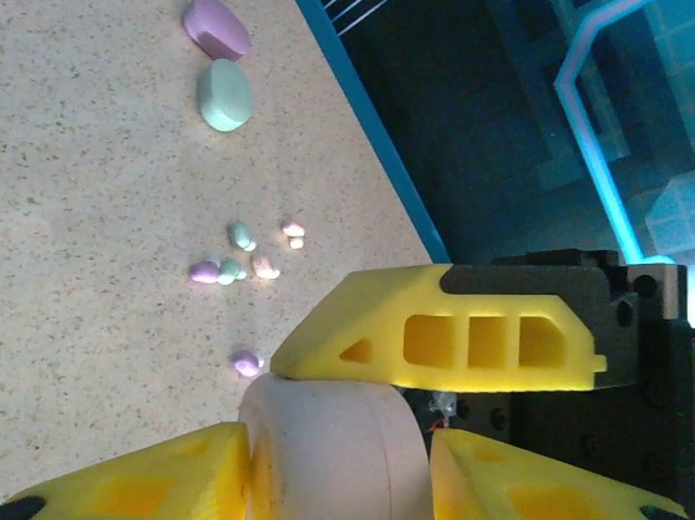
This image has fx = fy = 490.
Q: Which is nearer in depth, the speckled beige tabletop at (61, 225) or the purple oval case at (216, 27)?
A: the speckled beige tabletop
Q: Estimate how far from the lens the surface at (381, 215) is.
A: 57.4 cm
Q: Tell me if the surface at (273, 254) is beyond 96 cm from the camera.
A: no
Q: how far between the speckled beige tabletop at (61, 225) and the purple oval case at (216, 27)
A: 22.1 cm
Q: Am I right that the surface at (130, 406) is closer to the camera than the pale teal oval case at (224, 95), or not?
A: yes
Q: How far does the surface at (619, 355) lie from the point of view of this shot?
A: 10.6 cm
